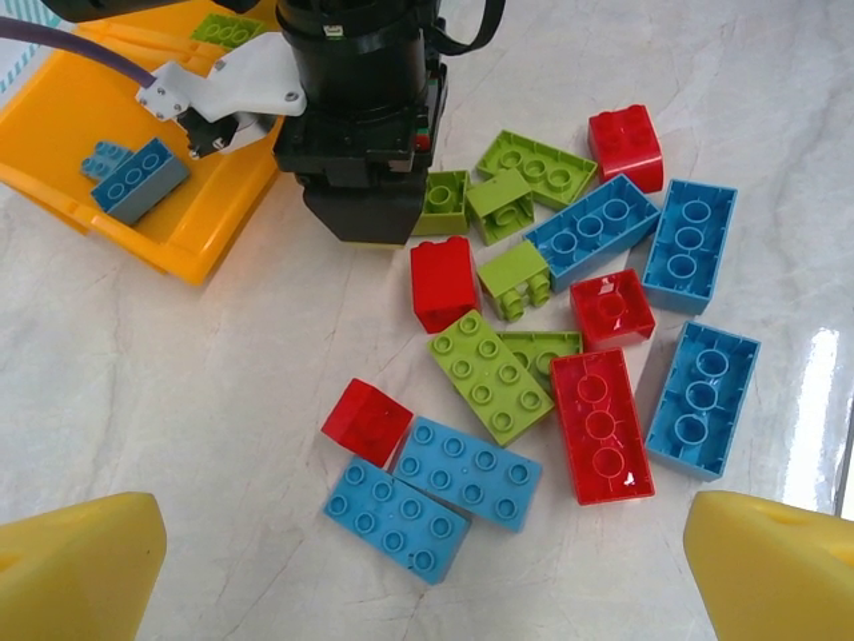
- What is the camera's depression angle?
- 63 deg.
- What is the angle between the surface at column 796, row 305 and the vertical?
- 90 deg.
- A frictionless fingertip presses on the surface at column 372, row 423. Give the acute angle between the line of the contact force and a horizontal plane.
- 30 deg.
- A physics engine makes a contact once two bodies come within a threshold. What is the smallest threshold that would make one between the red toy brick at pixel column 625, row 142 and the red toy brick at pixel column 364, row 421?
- 0.164 meters.
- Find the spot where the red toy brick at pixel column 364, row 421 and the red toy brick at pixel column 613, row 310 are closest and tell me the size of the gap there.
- 0.091 meters.
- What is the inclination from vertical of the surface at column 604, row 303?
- 85 deg.
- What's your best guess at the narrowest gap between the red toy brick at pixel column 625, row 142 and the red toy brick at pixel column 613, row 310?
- 0.060 meters.
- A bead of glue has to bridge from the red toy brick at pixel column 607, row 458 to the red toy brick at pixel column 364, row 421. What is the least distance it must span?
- 0.071 meters.
